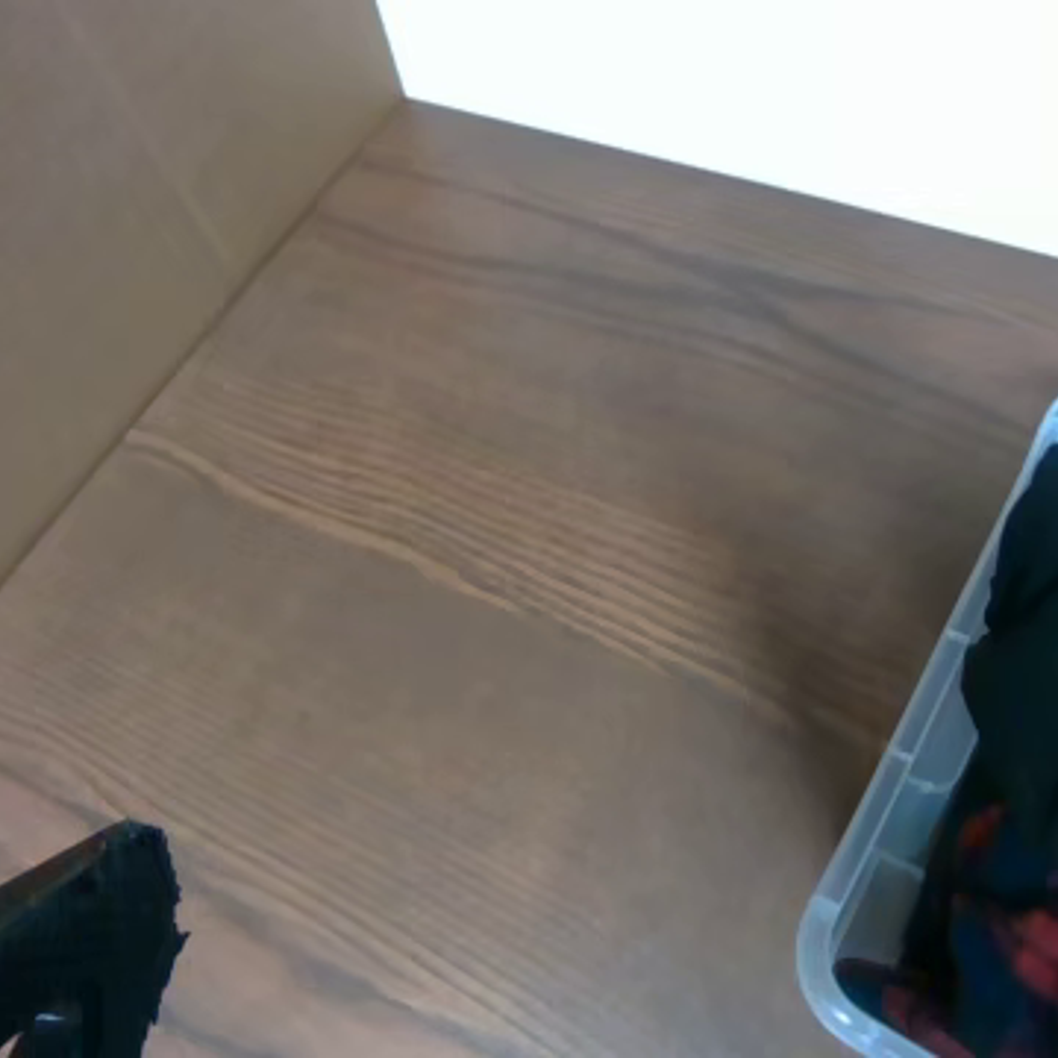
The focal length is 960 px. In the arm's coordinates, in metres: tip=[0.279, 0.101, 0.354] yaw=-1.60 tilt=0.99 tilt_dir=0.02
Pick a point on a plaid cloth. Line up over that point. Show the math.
Plaid cloth: pixel (1021, 1015)
Where the gripper would land: (662, 1036)
Offset right in the image ≈ 0.112 m
Offset up in the image ≈ 0.000 m
Image right, in the arm's axes = (cos(yaw), sin(yaw)) = (cos(-1.60), sin(-1.60)) = (-0.029, -1.000)
Image up, in the arm's axes = (-sin(yaw), cos(yaw)) = (1.000, -0.029)
Move = offset right × image right + offset up × image up = 0.112 × (-0.029, -1.000) + 0.000 × (1.000, -0.029) = (-0.003, -0.112) m
New position = tip + move = (0.279, 0.101) + (-0.003, -0.112) = (0.276, -0.011) m
Distance to move = √((-0.003)² + (-0.112)²) = 0.112 m
Lined up before the move (within 0.02 m)? 0.112 ≥ 0.02, so no
